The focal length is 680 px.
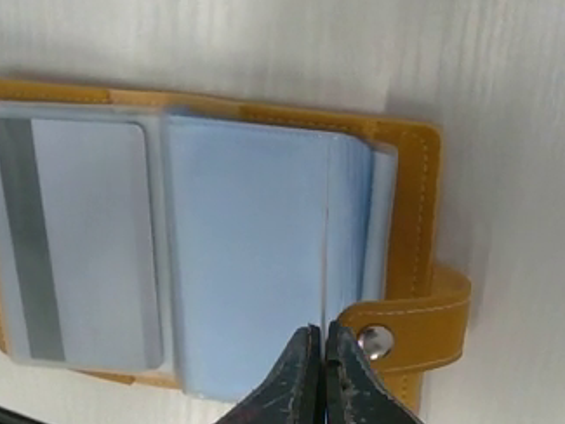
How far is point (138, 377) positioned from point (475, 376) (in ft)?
0.392

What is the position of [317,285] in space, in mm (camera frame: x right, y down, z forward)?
(10, 21, 196)

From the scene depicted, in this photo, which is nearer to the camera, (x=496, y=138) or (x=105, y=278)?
(x=496, y=138)

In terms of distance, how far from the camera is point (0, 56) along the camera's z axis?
0.758 ft

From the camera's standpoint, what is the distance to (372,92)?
183 mm

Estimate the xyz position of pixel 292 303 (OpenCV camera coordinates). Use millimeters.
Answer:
(3, 27, 201)

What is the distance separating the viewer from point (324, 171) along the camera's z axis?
185 millimetres

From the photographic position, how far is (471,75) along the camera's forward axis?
0.559 feet

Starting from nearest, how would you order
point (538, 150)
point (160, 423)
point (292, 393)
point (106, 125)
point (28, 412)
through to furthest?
point (292, 393)
point (538, 150)
point (106, 125)
point (160, 423)
point (28, 412)

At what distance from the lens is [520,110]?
0.168 m

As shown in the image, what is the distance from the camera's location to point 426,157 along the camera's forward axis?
179mm

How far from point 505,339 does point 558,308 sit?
1.8cm

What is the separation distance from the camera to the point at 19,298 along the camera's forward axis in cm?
24.0

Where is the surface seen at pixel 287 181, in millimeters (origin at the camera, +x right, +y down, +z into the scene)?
(2, -8, 190)

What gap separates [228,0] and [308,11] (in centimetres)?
2.4

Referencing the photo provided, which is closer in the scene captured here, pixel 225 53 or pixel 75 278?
pixel 225 53

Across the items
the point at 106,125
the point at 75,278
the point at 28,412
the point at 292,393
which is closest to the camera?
the point at 292,393

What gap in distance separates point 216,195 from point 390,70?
0.061 metres

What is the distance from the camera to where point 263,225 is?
0.197 metres

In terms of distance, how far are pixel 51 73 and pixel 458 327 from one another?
0.149 m

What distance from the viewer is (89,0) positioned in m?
0.210

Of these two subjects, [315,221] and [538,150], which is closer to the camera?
[538,150]

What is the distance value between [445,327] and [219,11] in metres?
0.106
